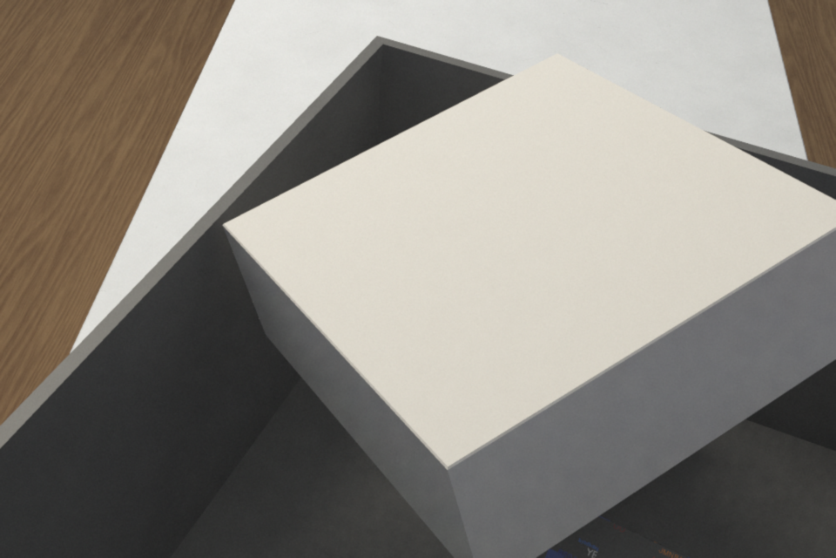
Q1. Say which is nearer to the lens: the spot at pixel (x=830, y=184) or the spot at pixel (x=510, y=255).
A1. The spot at pixel (x=510, y=255)

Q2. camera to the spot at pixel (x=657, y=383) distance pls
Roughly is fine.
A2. 51 cm

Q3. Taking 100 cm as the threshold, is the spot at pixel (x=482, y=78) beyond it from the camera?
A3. No

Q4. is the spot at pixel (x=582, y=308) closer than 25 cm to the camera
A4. No

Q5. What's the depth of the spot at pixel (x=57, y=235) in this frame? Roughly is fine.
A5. 225 cm

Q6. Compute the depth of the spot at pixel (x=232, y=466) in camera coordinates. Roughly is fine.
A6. 78 cm

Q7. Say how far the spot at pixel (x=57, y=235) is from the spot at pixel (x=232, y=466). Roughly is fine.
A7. 159 cm

